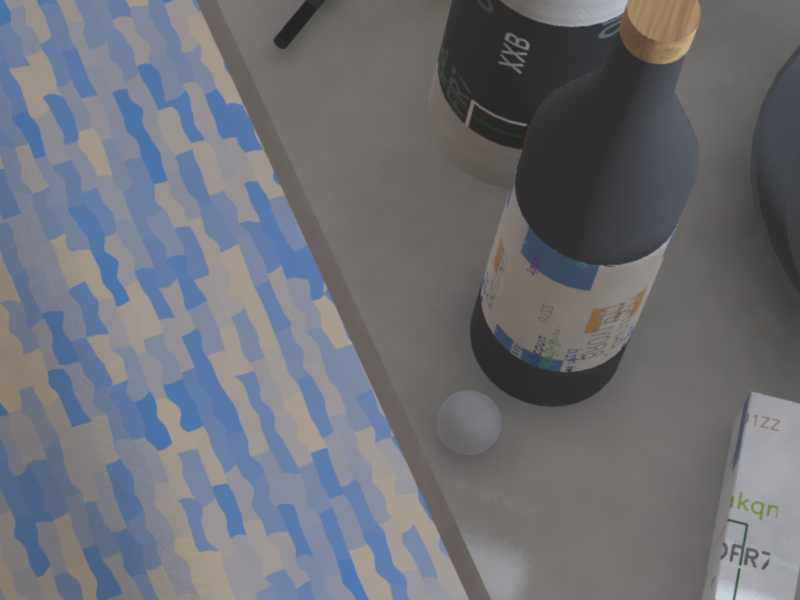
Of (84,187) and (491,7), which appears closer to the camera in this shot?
(491,7)

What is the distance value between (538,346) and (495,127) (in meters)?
0.121

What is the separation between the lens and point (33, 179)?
7.806ft

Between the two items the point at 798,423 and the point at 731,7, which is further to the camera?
the point at 731,7

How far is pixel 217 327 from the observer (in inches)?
92.14

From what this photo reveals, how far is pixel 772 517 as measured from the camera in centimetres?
141.8

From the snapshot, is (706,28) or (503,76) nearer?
(503,76)

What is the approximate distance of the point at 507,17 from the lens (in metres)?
1.397

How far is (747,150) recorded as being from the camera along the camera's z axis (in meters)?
1.553

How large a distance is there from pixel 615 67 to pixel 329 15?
33.5cm

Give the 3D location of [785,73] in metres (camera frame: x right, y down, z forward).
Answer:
(0.192, -0.113, 1.523)

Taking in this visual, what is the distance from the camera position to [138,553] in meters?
2.251

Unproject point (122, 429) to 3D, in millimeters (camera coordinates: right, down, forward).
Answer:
(-208, 97, 2294)

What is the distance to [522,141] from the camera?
1.484 metres

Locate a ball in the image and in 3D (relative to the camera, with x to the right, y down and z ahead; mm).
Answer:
[469,422], at (33, 58, 1434)

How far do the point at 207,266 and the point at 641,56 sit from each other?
3.807 feet

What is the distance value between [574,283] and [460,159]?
180 millimetres

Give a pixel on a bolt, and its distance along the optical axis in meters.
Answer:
(297, 23), 1.544 meters

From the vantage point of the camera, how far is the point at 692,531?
1455mm
